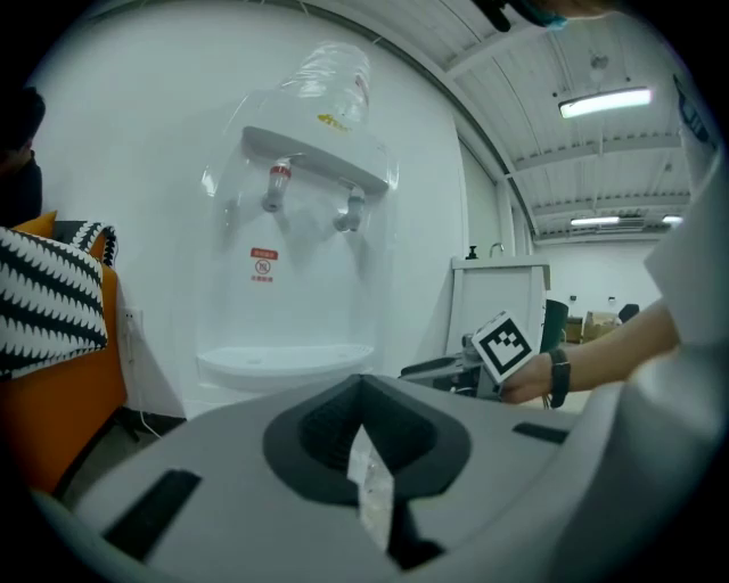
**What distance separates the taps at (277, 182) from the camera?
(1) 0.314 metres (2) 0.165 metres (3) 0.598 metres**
(2) 0.165 metres

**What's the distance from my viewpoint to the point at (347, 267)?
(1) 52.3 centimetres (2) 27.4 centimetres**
(2) 27.4 centimetres

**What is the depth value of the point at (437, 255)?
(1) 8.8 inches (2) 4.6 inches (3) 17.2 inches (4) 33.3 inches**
(4) 33.3 inches

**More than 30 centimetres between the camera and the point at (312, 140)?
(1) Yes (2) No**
(2) No

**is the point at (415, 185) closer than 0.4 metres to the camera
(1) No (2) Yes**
(1) No

